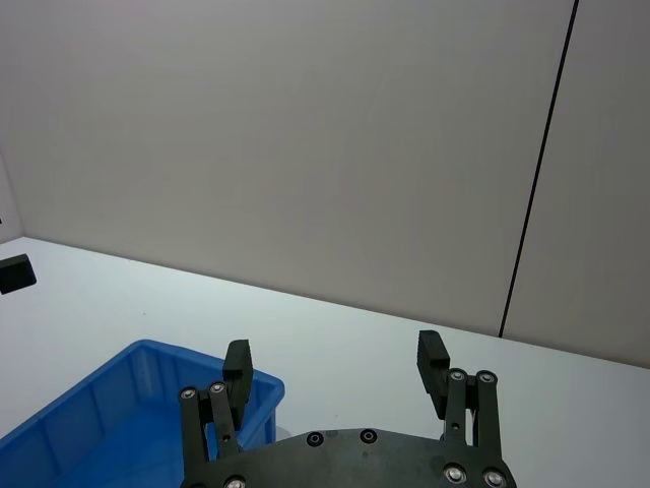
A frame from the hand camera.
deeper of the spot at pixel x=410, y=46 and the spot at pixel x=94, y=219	The spot at pixel x=94, y=219
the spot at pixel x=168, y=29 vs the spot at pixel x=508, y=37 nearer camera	The spot at pixel x=508, y=37
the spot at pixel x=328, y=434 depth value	107 mm
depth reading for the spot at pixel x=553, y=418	426 mm
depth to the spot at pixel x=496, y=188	495 mm
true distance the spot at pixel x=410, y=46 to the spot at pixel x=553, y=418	449 mm
